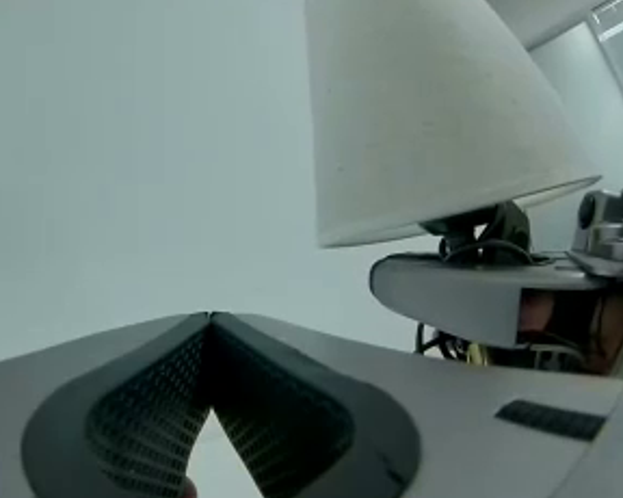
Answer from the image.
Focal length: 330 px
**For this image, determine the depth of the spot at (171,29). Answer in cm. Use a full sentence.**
Looking through the camera, the spot at (171,29) is about 64.7 cm away.

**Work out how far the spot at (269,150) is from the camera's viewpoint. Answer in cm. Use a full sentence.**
The estimated depth of the spot at (269,150) from the camera is 83.2 cm.

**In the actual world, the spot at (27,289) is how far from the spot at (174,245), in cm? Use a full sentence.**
In the real scene, the spot at (27,289) and the spot at (174,245) are separated by 29.6 cm, point to point.

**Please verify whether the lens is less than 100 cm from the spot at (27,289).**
Yes.

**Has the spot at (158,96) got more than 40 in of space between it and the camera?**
No.

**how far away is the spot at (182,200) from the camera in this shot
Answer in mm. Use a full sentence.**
The spot at (182,200) appears at a camera distance of 658 mm.

